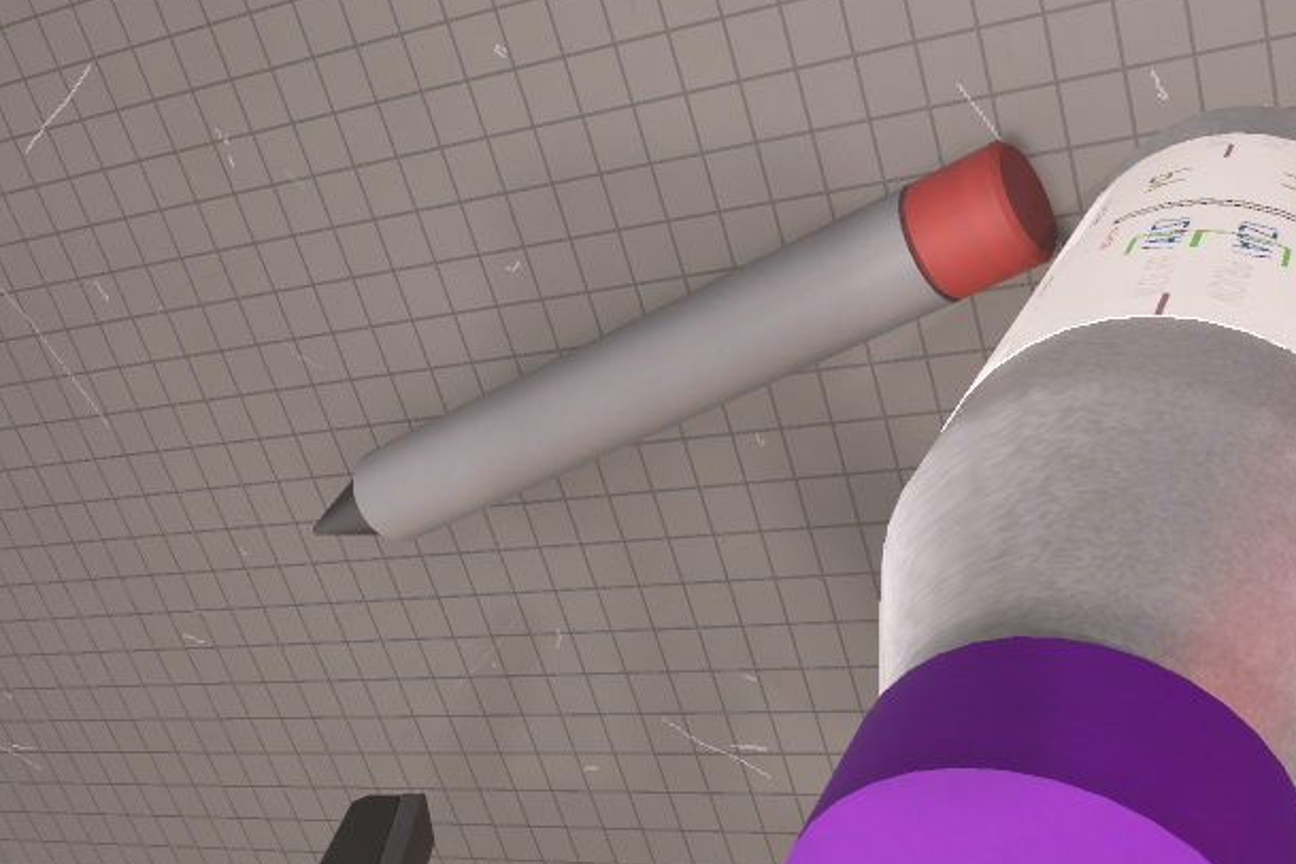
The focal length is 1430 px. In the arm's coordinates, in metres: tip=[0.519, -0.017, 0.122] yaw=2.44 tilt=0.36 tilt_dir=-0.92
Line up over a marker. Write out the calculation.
Marker: pixel (711, 345)
Spot straight below the gripper: (1123, 387)
Error right in the picture ≈ -0.056 m
Error up in the picture ≈ 0.005 m
Picture right, in the arm's axes = (cos(yaw), sin(yaw)) = (cos(2.44), sin(2.44)) = (-0.764, 0.645)
Picture up, in the arm's axes = (-sin(yaw), cos(yaw)) = (-0.645, -0.764)
Move = error right × picture right + error up × picture up = -0.056 × (-0.764, 0.645) + 0.005 × (-0.645, -0.764) = (0.040, -0.040) m
New position = tip + move = (0.519, -0.017) + (0.040, -0.040) = (0.559, -0.057) m
Distance to move = √(0.040² + (-0.040)²) = 0.057 m
Already lined up (within 0.02 m)? 0.057 ≥ 0.02, so no
